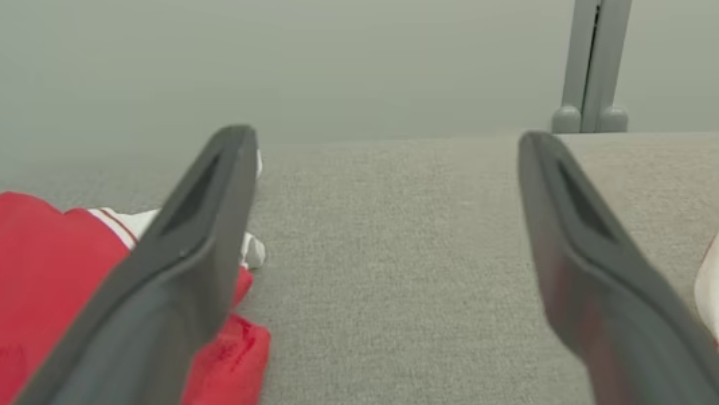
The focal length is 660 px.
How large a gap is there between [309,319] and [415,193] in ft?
0.461

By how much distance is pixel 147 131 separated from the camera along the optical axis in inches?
35.30

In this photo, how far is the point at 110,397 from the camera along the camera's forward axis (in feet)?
0.217

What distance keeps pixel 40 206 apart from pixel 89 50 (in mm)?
507

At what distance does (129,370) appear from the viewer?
6.9 cm

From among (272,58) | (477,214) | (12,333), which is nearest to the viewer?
(12,333)

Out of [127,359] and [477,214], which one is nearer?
[127,359]

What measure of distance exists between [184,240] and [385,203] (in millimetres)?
372

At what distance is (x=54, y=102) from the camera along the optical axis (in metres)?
0.868

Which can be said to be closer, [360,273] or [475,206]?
[360,273]

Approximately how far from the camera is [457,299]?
36.6cm

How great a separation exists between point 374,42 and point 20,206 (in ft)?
1.800

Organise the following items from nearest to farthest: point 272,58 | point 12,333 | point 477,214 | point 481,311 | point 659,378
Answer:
point 659,378, point 12,333, point 481,311, point 477,214, point 272,58

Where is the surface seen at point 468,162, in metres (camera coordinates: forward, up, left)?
(0.511, 0.032, -0.085)

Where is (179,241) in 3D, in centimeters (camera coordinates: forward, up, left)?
(8.1, -0.5, 2.2)

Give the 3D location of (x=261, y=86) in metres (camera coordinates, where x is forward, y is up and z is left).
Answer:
(0.870, 0.156, 0.131)

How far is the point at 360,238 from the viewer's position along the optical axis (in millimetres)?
415

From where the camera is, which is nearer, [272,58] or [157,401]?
[157,401]

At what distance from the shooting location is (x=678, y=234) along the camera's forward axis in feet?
1.345

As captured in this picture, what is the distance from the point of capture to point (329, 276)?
386 mm

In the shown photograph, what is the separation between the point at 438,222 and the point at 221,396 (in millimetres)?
194

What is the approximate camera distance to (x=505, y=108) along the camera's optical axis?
2.970ft

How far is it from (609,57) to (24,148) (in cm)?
81.0
